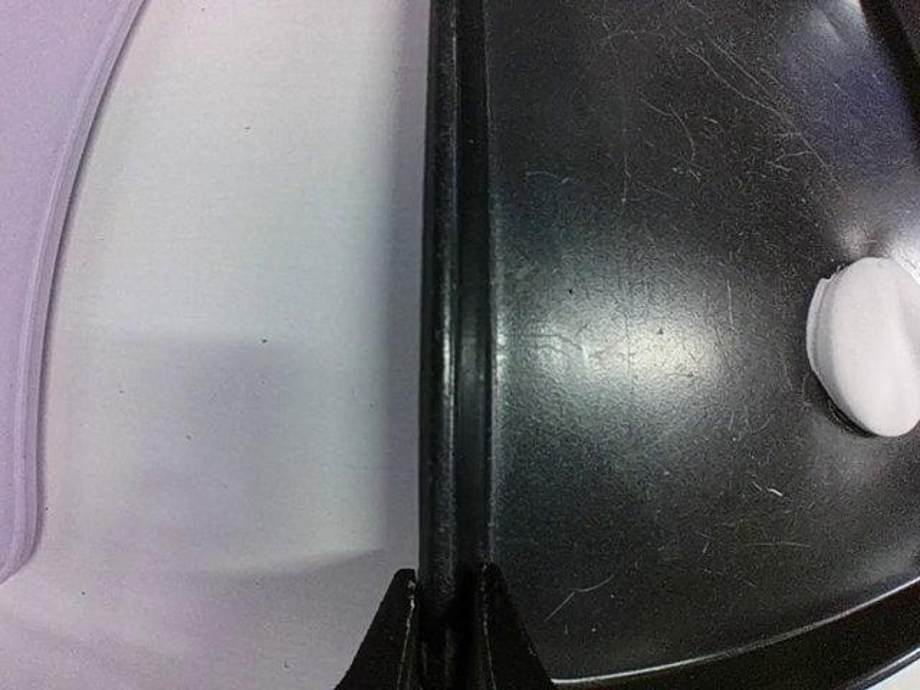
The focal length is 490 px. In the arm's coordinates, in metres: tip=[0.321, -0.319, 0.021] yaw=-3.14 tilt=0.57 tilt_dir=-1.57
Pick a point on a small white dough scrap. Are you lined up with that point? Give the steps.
Small white dough scrap: pixel (864, 315)
Going straight down, the gripper lands at: (444, 589)
Gap right in the picture ≈ 0.124 m
Gap up in the picture ≈ 0.061 m
Picture right, in the arm's axes = (cos(yaw), sin(yaw)) = (cos(-3.14), sin(-3.14)) = (-1.000, -0.002)
Picture up, in the arm's axes = (-sin(yaw), cos(yaw)) = (0.002, -1.000)
Move = gap right × picture right + gap up × picture up = 0.124 × (-1.000, -0.002) + 0.061 × (0.002, -1.000) = (-0.124, -0.061) m
Goal = tip + move = (0.321, -0.319) + (-0.124, -0.061) = (0.197, -0.380) m
Distance to move = √((-0.124)² + (-0.061)²) = 0.138 m
Lined up (within 0.02 m)? 0.138 ≥ 0.02, so no
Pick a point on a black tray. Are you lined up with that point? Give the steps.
Black tray: pixel (653, 171)
Going straight down, the gripper lands at: (444, 589)
Gap right in the picture ≈ 0.052 m
Gap up in the picture ≈ 0.097 m
Picture right, in the arm's axes = (cos(yaw), sin(yaw)) = (cos(-3.14), sin(-3.14)) = (-1.000, -0.002)
Picture up, in the arm's axes = (-sin(yaw), cos(yaw)) = (0.002, -1.000)
Move = gap right × picture right + gap up × picture up = 0.052 × (-1.000, -0.002) + 0.097 × (0.002, -1.000) = (-0.052, -0.097) m
Goal = tip + move = (0.321, -0.319) + (-0.052, -0.097) = (0.269, -0.416) m
Distance to move = √((-0.052)² + (-0.097)²) = 0.110 m
Lined up (within 0.02 m)? 0.110 ≥ 0.02, so no
